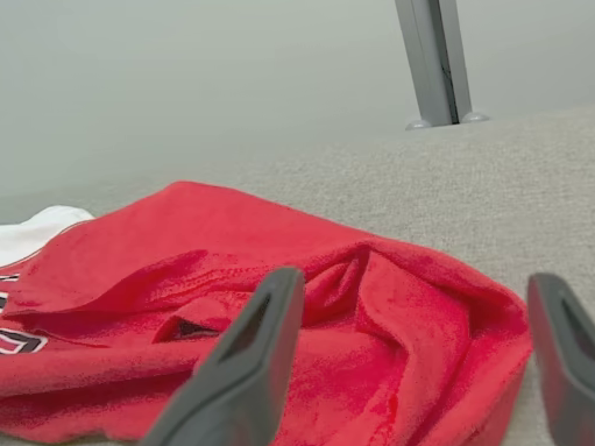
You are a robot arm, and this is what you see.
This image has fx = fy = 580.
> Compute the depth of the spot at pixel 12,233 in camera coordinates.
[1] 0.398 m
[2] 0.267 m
1
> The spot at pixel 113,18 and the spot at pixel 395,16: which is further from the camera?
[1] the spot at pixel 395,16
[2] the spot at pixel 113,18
2
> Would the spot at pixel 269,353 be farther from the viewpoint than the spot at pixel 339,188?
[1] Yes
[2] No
2
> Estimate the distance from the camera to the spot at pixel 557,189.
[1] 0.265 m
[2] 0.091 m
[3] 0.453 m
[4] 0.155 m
1
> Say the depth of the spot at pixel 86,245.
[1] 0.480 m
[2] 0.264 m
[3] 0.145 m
2
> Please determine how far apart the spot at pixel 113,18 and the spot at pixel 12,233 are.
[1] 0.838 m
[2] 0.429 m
2
